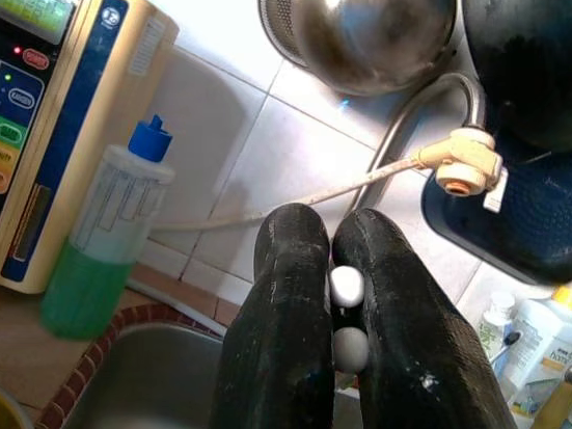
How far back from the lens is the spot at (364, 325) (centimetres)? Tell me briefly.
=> The depth is 7.4 centimeters.
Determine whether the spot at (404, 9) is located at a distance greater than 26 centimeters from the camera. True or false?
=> true
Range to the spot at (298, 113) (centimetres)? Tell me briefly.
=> 53.0 centimeters from the camera.
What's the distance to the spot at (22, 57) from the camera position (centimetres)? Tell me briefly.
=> Somewhere near 32.0 centimeters.
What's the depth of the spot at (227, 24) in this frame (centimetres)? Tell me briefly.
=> It's 50.2 centimeters away.
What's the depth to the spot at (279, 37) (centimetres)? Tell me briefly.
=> Somewhere near 49.2 centimeters.
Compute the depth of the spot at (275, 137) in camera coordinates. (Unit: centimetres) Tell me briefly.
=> 53.5 centimeters.
